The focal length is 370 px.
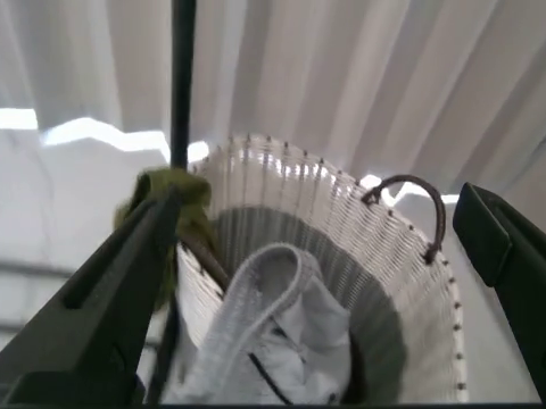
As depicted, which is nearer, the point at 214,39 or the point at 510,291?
the point at 510,291

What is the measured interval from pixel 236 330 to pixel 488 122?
1.168 metres

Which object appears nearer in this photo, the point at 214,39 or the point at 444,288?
the point at 444,288

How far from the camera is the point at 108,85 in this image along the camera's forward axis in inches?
45.80

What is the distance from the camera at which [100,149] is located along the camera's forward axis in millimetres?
1221

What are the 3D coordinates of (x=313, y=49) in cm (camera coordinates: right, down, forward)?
(11.8, -44.5, 104.4)

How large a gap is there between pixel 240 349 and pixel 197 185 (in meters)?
0.191

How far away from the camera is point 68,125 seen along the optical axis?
4.088ft

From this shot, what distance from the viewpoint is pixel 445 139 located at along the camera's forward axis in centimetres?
119.9

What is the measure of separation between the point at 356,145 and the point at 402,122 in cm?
16.4

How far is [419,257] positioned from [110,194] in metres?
0.892

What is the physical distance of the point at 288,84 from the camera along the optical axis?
1120mm

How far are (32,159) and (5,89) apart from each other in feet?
0.916

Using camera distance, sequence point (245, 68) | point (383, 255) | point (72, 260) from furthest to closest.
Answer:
point (245, 68) → point (72, 260) → point (383, 255)

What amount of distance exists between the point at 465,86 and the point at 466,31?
166 mm

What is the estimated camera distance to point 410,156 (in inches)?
48.48

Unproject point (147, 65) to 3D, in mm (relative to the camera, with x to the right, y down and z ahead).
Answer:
(-375, -418, 1116)

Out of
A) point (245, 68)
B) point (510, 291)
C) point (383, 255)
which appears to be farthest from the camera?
point (245, 68)

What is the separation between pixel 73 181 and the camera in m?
1.101

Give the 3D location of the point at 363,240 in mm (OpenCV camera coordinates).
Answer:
(153, 60, 612)

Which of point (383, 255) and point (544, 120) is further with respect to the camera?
point (544, 120)

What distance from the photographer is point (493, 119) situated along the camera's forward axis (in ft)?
3.749

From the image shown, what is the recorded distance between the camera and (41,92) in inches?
46.04
